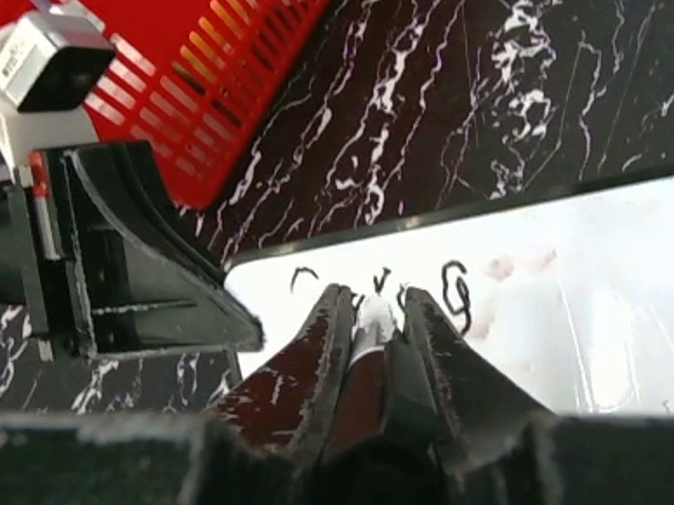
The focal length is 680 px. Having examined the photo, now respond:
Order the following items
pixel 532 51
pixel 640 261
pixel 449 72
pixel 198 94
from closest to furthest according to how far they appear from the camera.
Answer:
pixel 640 261 < pixel 532 51 < pixel 449 72 < pixel 198 94

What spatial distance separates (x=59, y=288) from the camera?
324 millimetres

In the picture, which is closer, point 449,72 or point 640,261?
point 640,261

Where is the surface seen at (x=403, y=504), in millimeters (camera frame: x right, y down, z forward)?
(7, 28, 75)

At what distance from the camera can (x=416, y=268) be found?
27.0cm

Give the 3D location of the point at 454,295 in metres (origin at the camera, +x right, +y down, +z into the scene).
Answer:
(0.046, 0.017, 0.262)

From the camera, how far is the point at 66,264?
0.320 metres

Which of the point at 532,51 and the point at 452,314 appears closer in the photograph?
the point at 452,314

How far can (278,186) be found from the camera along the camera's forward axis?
55.8cm

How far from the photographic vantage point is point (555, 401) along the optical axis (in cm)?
24.6

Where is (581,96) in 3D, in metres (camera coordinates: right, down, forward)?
(0.161, -0.103, 0.433)

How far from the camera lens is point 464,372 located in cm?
10.6

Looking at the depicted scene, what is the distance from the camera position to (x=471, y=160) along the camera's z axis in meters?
0.459

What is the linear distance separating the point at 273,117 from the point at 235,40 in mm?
76

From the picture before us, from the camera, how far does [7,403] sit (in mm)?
617

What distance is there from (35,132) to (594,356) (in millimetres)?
260

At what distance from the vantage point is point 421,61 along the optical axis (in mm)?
536

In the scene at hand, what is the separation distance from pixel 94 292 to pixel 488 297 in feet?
0.594

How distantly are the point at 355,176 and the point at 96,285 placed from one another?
24.1 cm

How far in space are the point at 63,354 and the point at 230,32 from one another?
32.6cm

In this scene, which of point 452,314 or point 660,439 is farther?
point 452,314

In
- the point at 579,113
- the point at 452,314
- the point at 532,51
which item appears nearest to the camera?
the point at 452,314

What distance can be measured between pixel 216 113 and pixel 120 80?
9.3 centimetres
